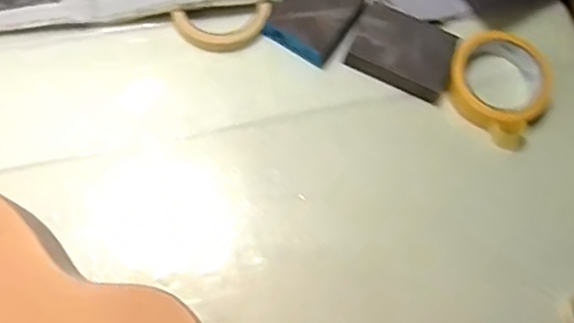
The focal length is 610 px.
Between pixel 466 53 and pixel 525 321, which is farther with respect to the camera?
pixel 466 53

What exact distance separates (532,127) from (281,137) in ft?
0.808

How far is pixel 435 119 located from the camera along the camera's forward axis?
610mm

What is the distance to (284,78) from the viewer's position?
61.0 centimetres

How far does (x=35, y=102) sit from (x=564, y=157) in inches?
20.26

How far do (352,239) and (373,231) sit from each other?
2.0 centimetres

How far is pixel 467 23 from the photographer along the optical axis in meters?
0.646

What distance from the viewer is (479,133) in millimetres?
611

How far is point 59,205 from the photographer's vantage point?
1.791ft

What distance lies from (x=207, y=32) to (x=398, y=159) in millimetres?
228

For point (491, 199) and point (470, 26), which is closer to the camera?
point (491, 199)

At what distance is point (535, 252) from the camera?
565 mm

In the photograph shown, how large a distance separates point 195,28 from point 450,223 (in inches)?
12.28

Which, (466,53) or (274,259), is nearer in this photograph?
(274,259)

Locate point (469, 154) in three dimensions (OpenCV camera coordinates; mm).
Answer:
(175, -6, 602)

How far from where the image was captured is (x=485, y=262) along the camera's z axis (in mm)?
560

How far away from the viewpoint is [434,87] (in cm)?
61.2

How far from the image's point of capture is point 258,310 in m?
0.531

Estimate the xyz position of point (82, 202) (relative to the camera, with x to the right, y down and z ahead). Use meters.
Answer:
(-0.188, 0.038, 0.550)

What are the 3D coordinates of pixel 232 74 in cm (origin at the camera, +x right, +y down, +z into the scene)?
(-5.4, -8.7, 60.7)
